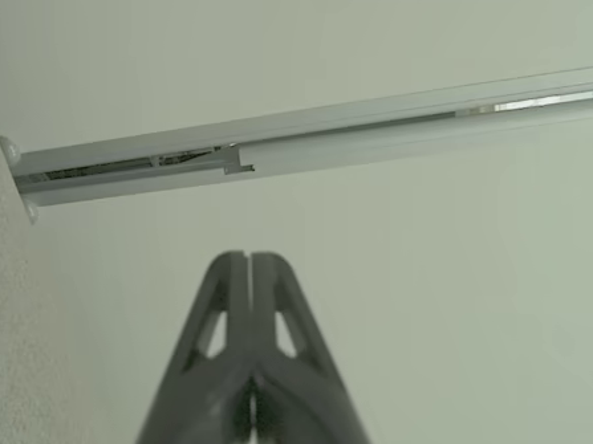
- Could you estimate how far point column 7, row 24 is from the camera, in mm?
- about 660mm
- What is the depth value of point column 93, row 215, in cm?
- about 77.8cm
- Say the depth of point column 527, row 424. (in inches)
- about 40.0in
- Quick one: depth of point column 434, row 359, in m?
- about 0.936m
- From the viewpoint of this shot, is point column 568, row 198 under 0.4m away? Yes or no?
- no
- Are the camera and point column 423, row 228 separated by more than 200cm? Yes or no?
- no
